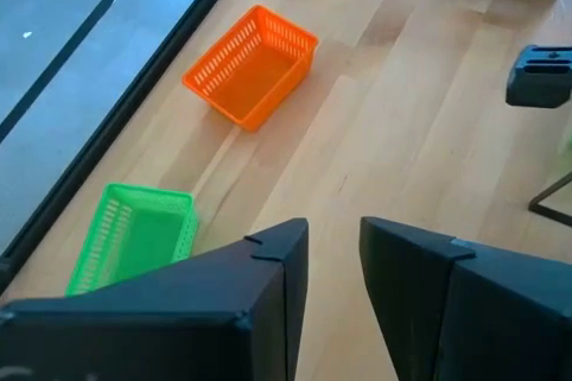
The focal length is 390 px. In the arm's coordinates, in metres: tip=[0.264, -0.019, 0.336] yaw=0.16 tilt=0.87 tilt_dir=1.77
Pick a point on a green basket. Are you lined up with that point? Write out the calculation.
Green basket: at (145, 222)
Spot straight below the gripper: (317, 350)
Error right in the picture ~ -0.217 m
Error up in the picture ~ 0.149 m
Picture right, in the arm's axes = (cos(yaw), sin(yaw)) = (cos(0.16), sin(0.16)) = (0.987, 0.159)
Picture up, in the arm's axes = (-sin(yaw), cos(yaw)) = (-0.159, 0.987)
Move = error right * picture right + error up * picture up = -0.217 * (0.987, 0.159) + 0.149 * (-0.159, 0.987) = (-0.238, 0.113) m
Goal = tip + move = (0.264, -0.019) + (-0.238, 0.113) = (0.026, 0.094) m
Length of the move = sqrt((-0.238)**2 + 0.113**2) = 0.263 m
Lined up (within 0.02 m)? 0.263 >= 0.02, so no
